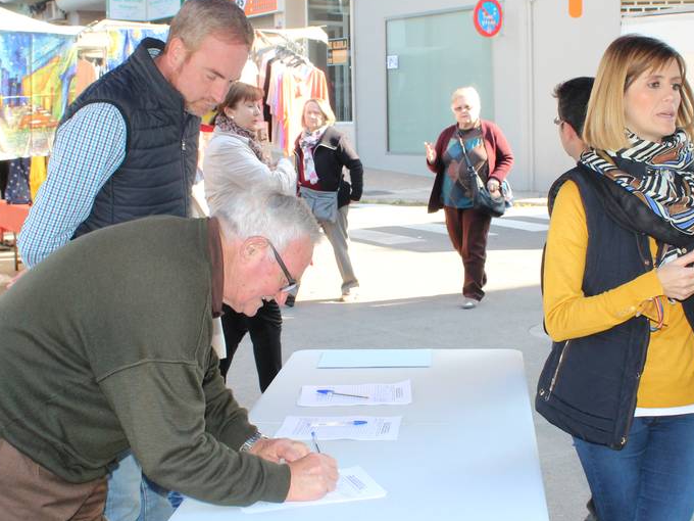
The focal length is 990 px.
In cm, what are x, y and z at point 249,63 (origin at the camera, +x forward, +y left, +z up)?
(1004, 98, 199)

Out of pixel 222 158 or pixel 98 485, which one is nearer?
pixel 98 485

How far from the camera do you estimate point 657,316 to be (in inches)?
91.8

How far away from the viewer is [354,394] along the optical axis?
9.62 feet

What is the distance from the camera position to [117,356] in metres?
1.86

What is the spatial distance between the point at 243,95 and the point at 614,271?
2.77 metres

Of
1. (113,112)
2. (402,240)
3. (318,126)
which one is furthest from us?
(402,240)

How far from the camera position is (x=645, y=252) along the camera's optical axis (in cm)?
236

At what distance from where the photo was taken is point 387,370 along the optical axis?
3.22 metres

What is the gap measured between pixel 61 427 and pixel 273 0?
19.3 m

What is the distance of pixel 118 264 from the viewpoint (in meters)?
1.89

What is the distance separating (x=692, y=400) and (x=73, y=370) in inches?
56.2

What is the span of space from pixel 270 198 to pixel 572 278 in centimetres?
81

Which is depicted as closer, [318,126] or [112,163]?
[112,163]

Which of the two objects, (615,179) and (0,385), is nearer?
(0,385)

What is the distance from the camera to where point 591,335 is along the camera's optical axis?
2359 millimetres

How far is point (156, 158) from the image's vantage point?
9.57 ft

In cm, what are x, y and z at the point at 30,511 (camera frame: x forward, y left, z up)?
(206, 64, -51)

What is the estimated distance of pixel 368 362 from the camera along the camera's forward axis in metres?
3.30

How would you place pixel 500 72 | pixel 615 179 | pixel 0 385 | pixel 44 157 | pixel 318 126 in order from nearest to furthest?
pixel 0 385 < pixel 615 179 < pixel 318 126 < pixel 44 157 < pixel 500 72

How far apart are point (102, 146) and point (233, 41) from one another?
1.60ft

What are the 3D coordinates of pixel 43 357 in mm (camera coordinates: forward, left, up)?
(1946, 585, -186)

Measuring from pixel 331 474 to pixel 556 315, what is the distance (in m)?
0.66
